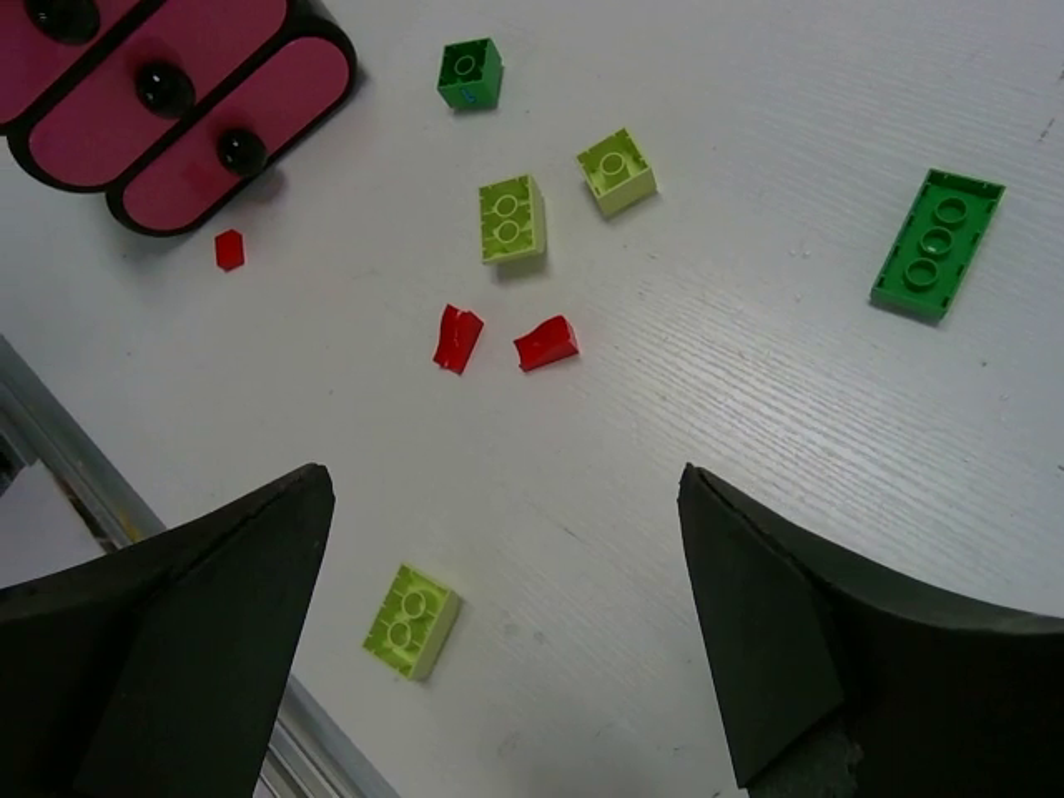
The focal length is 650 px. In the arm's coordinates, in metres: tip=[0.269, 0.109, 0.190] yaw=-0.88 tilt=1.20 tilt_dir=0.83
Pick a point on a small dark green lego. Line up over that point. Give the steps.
Small dark green lego: pixel (955, 206)
Going straight down, the gripper lands at: (641, 546)
Gap right in the picture ~ 0.151 m
Gap up in the picture ~ 0.146 m
Picture right, in the arm's axes = (cos(yaw), sin(yaw)) = (cos(-0.88), sin(-0.88)) = (0.637, -0.771)
Picture up, in the arm's axes = (-sin(yaw), cos(yaw)) = (0.771, 0.637)
Move = gap right * picture right + gap up * picture up = 0.151 * (0.637, -0.771) + 0.146 * (0.771, 0.637) = (0.209, -0.023) m
Target = tip + move = (0.269, 0.109) + (0.209, -0.023) = (0.478, 0.086) m
Length of the move = sqrt(0.209**2 + (-0.023)**2) = 0.210 m
Lined up before the move (within 0.02 m)? 0.210 >= 0.02, so no
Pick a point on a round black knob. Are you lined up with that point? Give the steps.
Round black knob: pixel (163, 87)
Going straight down, the gripper lands at: (641, 546)
Gap right in the picture ~ -0.237 m
Gap up in the picture ~ 0.245 m
Picture right, in the arm's axes = (cos(yaw), sin(yaw)) = (cos(-0.88), sin(-0.88)) = (0.637, -0.771)
Picture up, in the arm's axes = (-sin(yaw), cos(yaw)) = (0.771, 0.637)
Move = gap right * picture right + gap up * picture up = -0.237 * (0.637, -0.771) + 0.245 * (0.771, 0.637) = (0.038, 0.339) m
Target = tip + move = (0.269, 0.109) + (0.038, 0.339) = (0.307, 0.448) m
Length of the move = sqrt(0.038**2 + 0.339**2) = 0.341 m
Lined up (within 0.02 m)? 0.341 >= 0.02, so no
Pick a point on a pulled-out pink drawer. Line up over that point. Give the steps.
Pulled-out pink drawer: pixel (305, 78)
Going straight down, the gripper lands at: (641, 546)
Gap right in the picture ~ -0.198 m
Gap up in the picture ~ 0.294 m
Picture right, in the arm's axes = (cos(yaw), sin(yaw)) = (cos(-0.88), sin(-0.88)) = (0.637, -0.771)
Picture up, in the arm's axes = (-sin(yaw), cos(yaw)) = (0.771, 0.637)
Move = gap right * picture right + gap up * picture up = -0.198 * (0.637, -0.771) + 0.294 * (0.771, 0.637) = (0.101, 0.340) m
Target = tip + move = (0.269, 0.109) + (0.101, 0.340) = (0.370, 0.449) m
Length of the move = sqrt(0.101**2 + 0.340**2) = 0.355 m
Lined up before the move (within 0.02 m)? 0.355 >= 0.02, so no
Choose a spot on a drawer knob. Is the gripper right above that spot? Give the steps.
Drawer knob: pixel (241, 150)
Going straight down, the gripper lands at: (641, 546)
Gap right in the picture ~ -0.239 m
Gap up in the picture ~ 0.249 m
Picture right, in the arm's axes = (cos(yaw), sin(yaw)) = (cos(-0.88), sin(-0.88)) = (0.637, -0.771)
Picture up, in the arm's axes = (-sin(yaw), cos(yaw)) = (0.771, 0.637)
Move = gap right * picture right + gap up * picture up = -0.239 * (0.637, -0.771) + 0.249 * (0.771, 0.637) = (0.040, 0.343) m
Target = tip + move = (0.269, 0.109) + (0.040, 0.343) = (0.309, 0.452) m
Length of the move = sqrt(0.040**2 + 0.343**2) = 0.345 m
Lined up (within 0.02 m)? 0.345 >= 0.02, so no
